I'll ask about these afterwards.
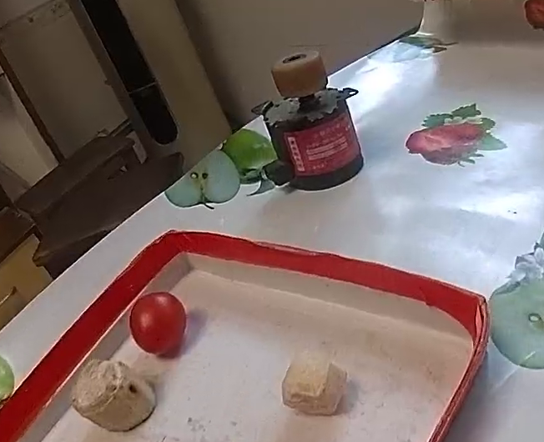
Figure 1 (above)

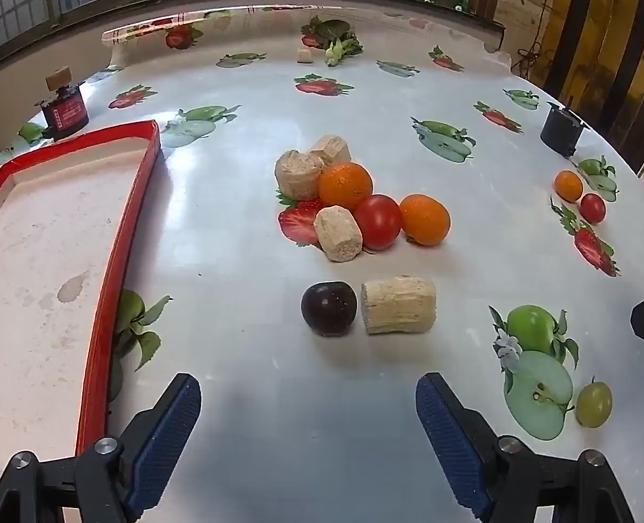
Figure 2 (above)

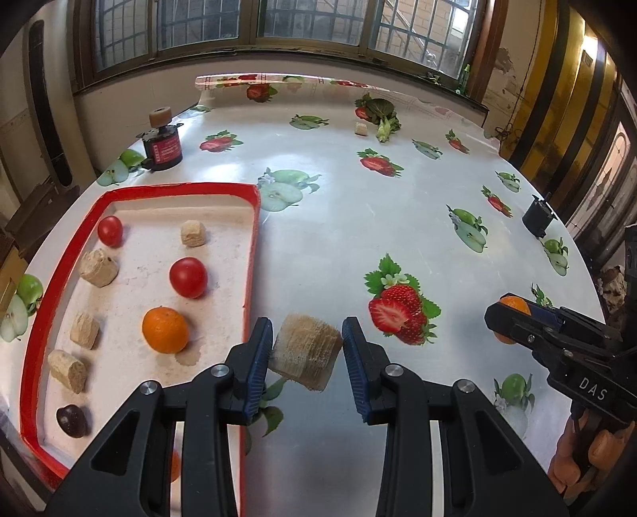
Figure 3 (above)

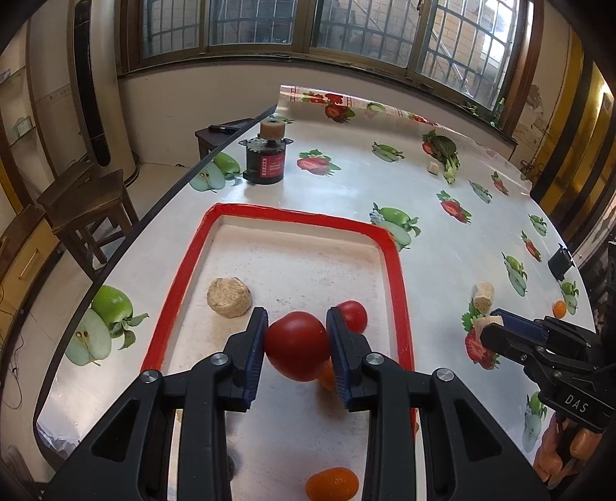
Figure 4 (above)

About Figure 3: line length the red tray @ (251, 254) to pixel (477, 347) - 226mm
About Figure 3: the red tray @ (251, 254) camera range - 189mm
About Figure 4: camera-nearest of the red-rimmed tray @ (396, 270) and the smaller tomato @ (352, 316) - the smaller tomato
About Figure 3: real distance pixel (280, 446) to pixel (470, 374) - 172mm
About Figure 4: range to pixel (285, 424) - 149mm
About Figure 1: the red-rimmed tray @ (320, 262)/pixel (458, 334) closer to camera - pixel (458, 334)
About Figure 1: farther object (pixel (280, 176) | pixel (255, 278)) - pixel (280, 176)
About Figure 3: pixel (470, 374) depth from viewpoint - 168mm
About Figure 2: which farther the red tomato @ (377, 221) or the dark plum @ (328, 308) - the red tomato
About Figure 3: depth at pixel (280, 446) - 128mm
